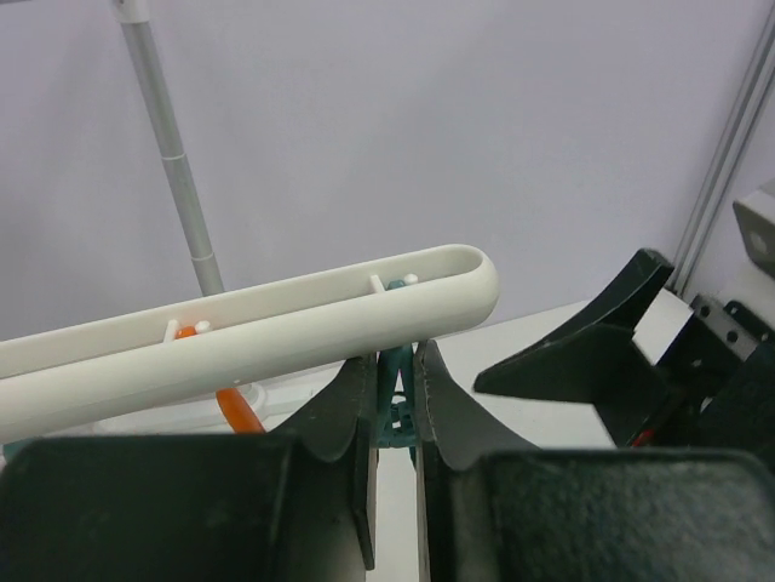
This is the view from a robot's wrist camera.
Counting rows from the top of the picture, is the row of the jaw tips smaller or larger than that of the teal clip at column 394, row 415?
Smaller.
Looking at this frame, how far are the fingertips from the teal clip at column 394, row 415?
0.025 m.
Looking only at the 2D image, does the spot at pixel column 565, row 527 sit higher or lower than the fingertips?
Lower.
